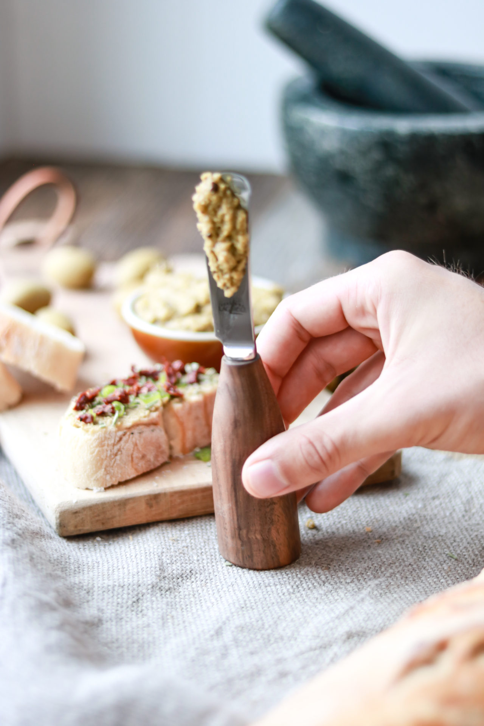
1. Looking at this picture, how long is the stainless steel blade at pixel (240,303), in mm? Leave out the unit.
66
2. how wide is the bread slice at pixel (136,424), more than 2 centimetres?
yes
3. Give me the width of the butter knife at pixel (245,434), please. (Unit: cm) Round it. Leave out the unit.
3
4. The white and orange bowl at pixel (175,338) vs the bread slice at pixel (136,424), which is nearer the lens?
bread slice
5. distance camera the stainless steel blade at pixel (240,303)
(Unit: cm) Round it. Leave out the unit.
38
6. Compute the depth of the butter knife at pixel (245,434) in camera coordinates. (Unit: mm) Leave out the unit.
399
